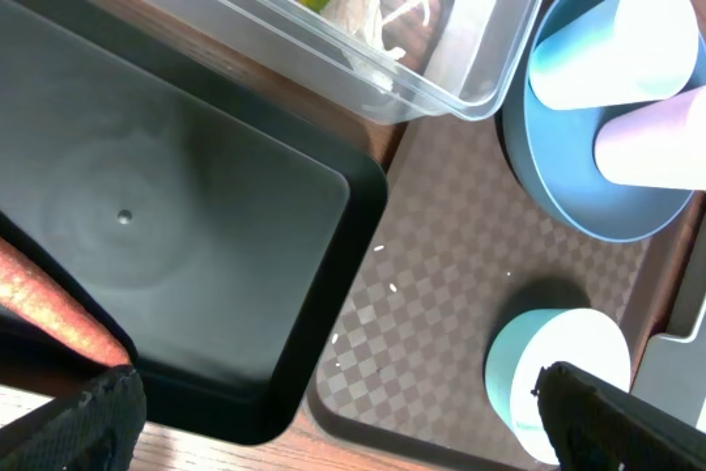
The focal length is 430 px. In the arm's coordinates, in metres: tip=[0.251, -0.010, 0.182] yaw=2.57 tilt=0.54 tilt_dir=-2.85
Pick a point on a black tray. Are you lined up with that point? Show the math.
Black tray: pixel (191, 207)
Going straight down, the gripper lands at: (229, 272)
Gap right in the picture ≈ -0.022 m
Gap up in the picture ≈ 0.042 m
Picture right, in the arm's axes = (cos(yaw), sin(yaw)) = (cos(2.57), sin(2.57)) = (-0.841, 0.541)
Picture up, in the arm's axes = (-sin(yaw), cos(yaw)) = (-0.541, -0.841)
Move = gap right · picture right + gap up · picture up = -0.022 · (-0.841, 0.541) + 0.042 · (-0.541, -0.841) = (-0.004, -0.047) m
Target = tip + move = (0.251, -0.010) + (-0.004, -0.047) = (0.247, -0.057) m
Length of the move = √((-0.004)² + (-0.047)²) = 0.047 m
Lined up (within 0.02 m)? 0.047 ≥ 0.02, so no
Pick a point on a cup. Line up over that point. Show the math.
Cup: pixel (617, 59)
Going straight down, the gripper lands at: (229, 272)
Gap right in the picture ≈ 0.228 m
Gap up in the picture ≈ 0.137 m
Picture right, in the arm's axes = (cos(yaw), sin(yaw)) = (cos(2.57), sin(2.57)) = (-0.841, 0.541)
Picture up, in the arm's axes = (-sin(yaw), cos(yaw)) = (-0.541, -0.841)
Move = gap right · picture right + gap up · picture up = 0.228 · (-0.841, 0.541) + 0.137 · (-0.541, -0.841) = (-0.266, 0.008) m
Target = tip + move = (0.251, -0.010) + (-0.266, 0.008) = (-0.015, -0.002) m
Length of the move = √((-0.266)² + 0.008²) = 0.266 m
Lined up before the move (within 0.02 m)? 0.266 ≥ 0.02, so no
